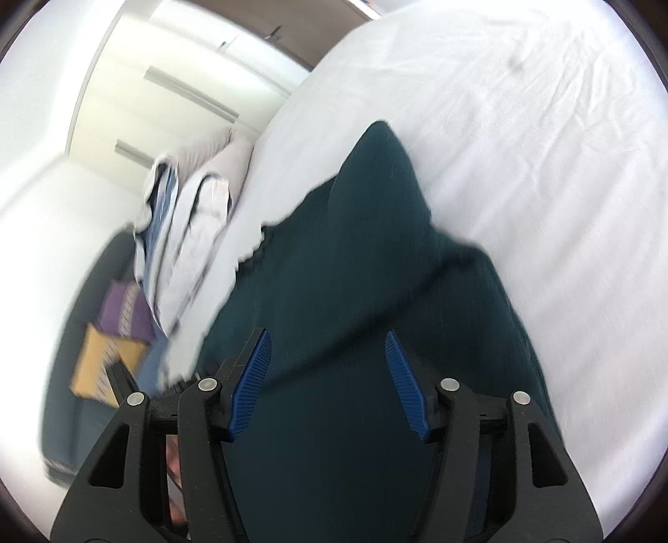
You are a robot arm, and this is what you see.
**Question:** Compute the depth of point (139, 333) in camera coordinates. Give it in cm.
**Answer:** Depth: 112.2 centimeters.

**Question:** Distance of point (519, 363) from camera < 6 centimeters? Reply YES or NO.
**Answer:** NO

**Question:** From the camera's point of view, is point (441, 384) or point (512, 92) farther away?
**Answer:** Looks like point (512, 92).

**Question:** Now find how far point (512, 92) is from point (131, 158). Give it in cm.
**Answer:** approx 279.3 centimeters

